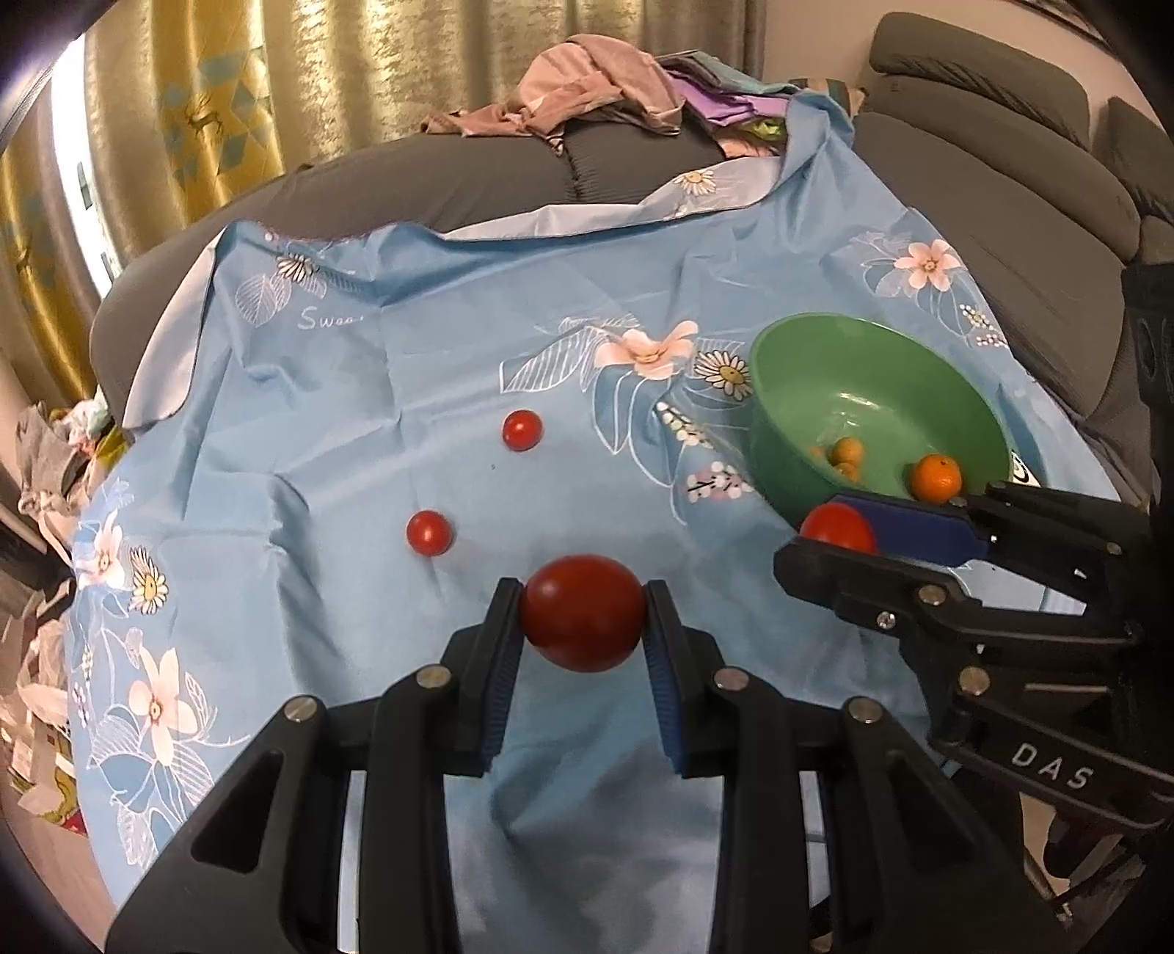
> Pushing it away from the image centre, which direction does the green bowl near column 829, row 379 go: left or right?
Right
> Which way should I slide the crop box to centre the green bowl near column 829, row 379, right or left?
Right
